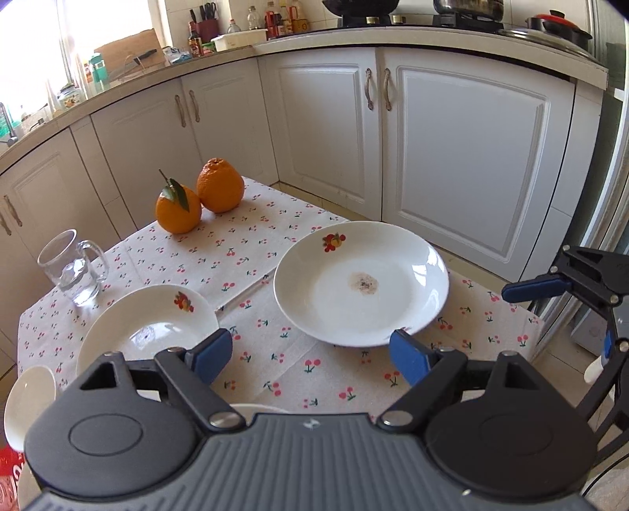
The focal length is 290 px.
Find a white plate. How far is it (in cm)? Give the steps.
Pixel: (352, 282)
Endpoints: (274, 284), (448, 284)
Apparent size = 448 - 274 = 174 px
Actual size ≈ 17.8 cm
Distance from the camera = focal length * actual size / apparent size = 290 * 17.8 / 174 = 29.7 cm
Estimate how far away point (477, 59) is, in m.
0.515
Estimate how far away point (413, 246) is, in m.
0.324
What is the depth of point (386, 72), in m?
0.733
